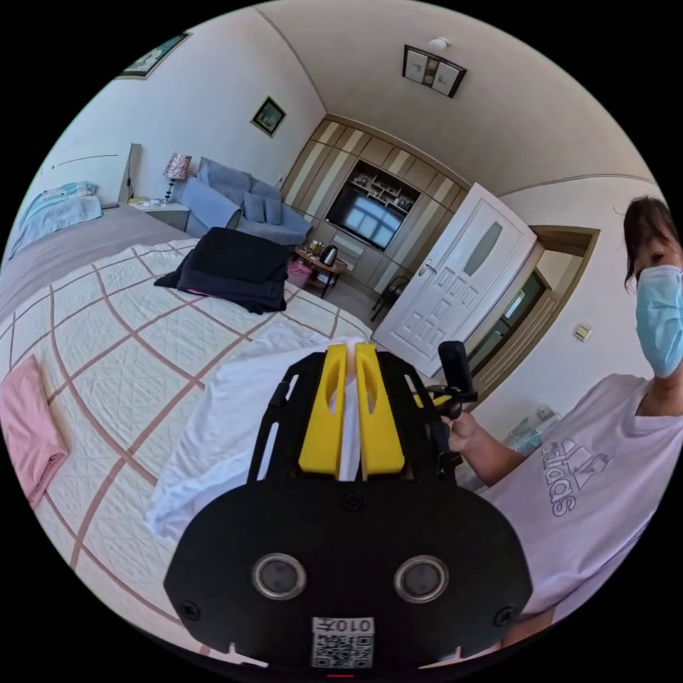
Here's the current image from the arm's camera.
What's the depth of the surface at 230,209 in this frame? Report lengths in meters.
Answer: Approx. 1.27 m
What's the depth of the surface at 260,260 in this frame? Report lengths in meters.
Answer: Approx. 0.59 m
What's the depth of the surface at 391,173 in this frame? Report lengths in meters.
Answer: Approx. 2.63 m
What's the depth of the surface at 486,205 in this frame? Report lengths in meters.
Answer: Approx. 1.36 m
What's the depth of the surface at 370,427 in this frame? Report lengths in meters.
Answer: Approx. 0.07 m
What's the depth of the surface at 304,201 in this frame? Report lengths in meters.
Answer: Approx. 3.05 m
Find the depth of the surface at 225,189. Report lengths in meters.
Answer: Approx. 1.57 m
